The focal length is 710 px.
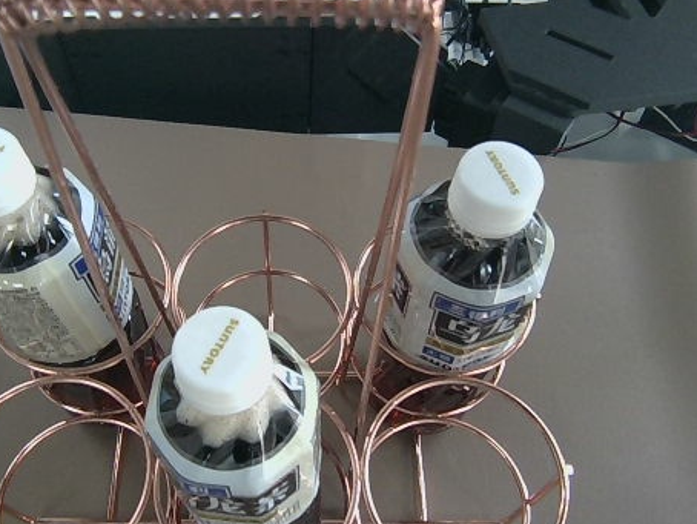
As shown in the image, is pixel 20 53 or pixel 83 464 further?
pixel 83 464

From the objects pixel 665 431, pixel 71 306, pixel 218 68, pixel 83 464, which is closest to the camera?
pixel 71 306

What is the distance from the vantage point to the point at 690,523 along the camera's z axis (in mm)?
411

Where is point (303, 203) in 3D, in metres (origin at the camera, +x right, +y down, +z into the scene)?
(-0.032, -0.041, 0.504)

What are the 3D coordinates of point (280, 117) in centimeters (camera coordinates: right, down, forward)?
(-5.8, -12.1, 60.2)

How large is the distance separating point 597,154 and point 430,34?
54.9cm

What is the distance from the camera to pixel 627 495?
0.42 metres

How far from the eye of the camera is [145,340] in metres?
0.33

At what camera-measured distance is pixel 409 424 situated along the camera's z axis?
36.8 cm

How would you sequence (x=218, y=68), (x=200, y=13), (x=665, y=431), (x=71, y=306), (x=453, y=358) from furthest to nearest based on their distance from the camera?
(x=218, y=68) > (x=665, y=431) > (x=453, y=358) > (x=71, y=306) > (x=200, y=13)

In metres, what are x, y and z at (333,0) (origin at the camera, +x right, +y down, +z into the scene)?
(-0.003, -0.051, 0.143)

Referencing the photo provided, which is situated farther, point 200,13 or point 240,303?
point 240,303

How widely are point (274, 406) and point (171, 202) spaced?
0.965 ft

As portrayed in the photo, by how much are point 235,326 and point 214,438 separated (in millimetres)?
40

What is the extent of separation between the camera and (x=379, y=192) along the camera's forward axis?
513 mm

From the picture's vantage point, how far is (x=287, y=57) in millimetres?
551

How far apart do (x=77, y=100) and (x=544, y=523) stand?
0.46 meters

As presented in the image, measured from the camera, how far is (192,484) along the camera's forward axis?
0.763ft

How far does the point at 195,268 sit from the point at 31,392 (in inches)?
5.08

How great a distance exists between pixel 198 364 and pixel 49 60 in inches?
16.11

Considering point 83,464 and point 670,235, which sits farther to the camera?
point 670,235

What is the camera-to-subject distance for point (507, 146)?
262 mm

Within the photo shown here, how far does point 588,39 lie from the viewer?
1.877 ft
